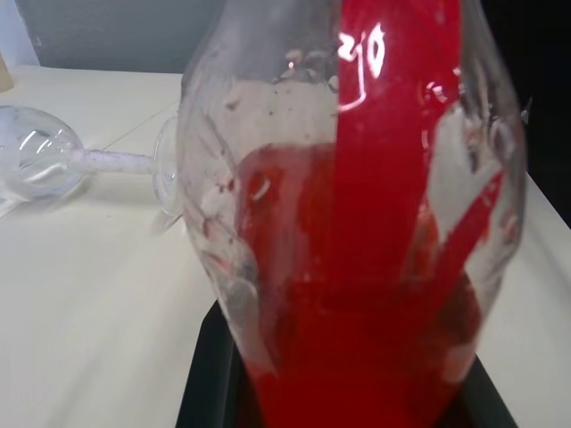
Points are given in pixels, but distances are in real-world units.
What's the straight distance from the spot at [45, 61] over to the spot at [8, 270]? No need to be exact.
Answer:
approximately 75 cm
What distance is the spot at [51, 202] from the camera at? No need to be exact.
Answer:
approximately 29 cm
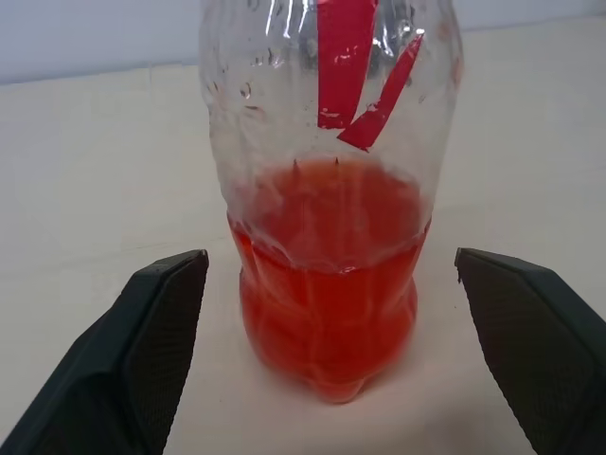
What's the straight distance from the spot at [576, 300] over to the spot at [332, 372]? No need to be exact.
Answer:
approximately 8 cm
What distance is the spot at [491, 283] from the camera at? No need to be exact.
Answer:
approximately 9 cm
